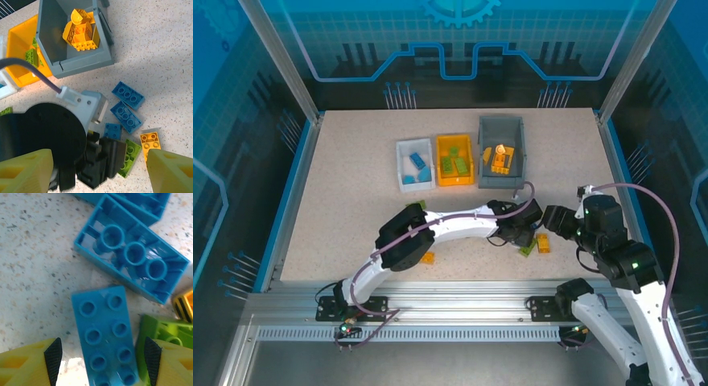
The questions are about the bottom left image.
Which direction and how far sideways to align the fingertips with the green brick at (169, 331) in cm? right: 4.3 centimeters
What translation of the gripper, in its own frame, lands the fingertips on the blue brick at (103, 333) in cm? right: 0.0 centimeters, up: 0.9 centimeters, forward: 0.2 centimeters
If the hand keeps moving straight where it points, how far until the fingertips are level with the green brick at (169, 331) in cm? approx. 1.1 centimeters
